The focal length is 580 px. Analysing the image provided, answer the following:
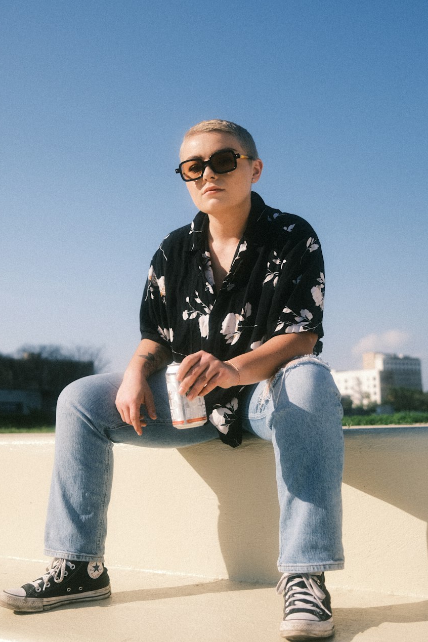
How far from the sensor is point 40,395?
5398cm

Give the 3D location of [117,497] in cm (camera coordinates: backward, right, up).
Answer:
(-227, -38, -68)

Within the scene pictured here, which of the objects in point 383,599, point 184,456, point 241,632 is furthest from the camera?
point 184,456

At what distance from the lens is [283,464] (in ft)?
5.11

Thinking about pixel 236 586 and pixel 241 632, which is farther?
pixel 236 586

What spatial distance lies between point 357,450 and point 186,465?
2.05 feet

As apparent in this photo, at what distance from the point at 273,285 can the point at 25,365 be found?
5381cm

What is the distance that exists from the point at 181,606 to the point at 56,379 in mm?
54358

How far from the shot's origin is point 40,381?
53587 millimetres

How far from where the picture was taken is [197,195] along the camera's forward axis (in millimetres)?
2036

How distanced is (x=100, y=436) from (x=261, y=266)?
762 millimetres

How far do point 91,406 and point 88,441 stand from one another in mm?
110

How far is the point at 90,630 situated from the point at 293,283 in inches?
44.3

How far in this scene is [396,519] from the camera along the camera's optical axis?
5.95ft

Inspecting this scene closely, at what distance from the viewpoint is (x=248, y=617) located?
160 centimetres

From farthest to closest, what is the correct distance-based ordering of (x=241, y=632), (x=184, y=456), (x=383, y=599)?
(x=184, y=456) > (x=383, y=599) > (x=241, y=632)

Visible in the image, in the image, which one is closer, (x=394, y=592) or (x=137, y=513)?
(x=394, y=592)

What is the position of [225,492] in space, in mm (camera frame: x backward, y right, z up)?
(-2049, 42, -603)

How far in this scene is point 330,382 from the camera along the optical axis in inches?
62.9

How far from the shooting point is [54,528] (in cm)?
180

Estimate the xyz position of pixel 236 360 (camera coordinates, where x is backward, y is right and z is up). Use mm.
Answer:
(-1636, 62, -113)

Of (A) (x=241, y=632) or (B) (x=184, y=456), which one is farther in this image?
(B) (x=184, y=456)

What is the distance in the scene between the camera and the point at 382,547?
72.0 inches
